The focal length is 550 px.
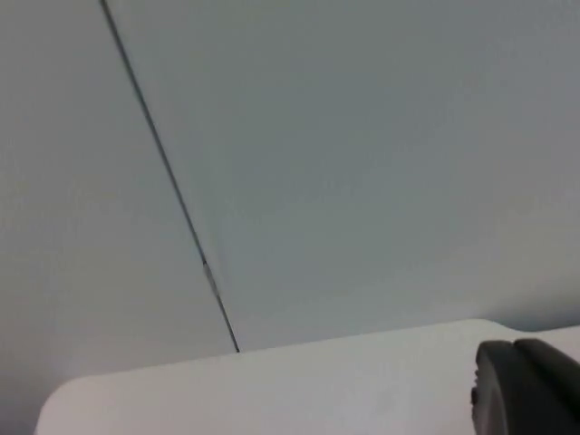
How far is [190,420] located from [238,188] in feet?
0.847

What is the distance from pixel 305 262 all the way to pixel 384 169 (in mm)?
124

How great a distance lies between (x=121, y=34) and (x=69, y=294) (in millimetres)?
274

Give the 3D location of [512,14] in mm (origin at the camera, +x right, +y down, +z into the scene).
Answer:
(148, -144, 379)

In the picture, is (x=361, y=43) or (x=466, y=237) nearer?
(x=361, y=43)

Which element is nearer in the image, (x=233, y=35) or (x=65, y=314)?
(x=233, y=35)

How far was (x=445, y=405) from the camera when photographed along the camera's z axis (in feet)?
1.762

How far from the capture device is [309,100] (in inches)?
16.16

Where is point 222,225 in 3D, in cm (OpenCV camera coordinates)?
(-6.2, -0.2, 48.9)

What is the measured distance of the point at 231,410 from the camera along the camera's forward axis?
56.9 centimetres

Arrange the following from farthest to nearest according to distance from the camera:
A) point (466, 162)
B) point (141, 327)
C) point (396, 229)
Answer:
point (141, 327) > point (396, 229) > point (466, 162)

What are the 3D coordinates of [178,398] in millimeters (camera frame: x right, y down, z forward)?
(-120, 180, 589)

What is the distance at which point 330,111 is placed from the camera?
0.418 meters

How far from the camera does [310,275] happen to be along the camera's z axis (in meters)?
0.542

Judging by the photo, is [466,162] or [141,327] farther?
[141,327]

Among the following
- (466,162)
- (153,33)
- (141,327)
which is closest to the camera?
(153,33)

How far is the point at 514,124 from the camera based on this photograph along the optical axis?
440 mm

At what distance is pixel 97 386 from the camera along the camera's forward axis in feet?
2.017

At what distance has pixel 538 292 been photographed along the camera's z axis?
58.4cm

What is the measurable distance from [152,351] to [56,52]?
34.2 cm

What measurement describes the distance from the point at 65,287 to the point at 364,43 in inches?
13.87

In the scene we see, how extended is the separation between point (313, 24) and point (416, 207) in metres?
0.193

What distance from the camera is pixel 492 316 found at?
608 mm
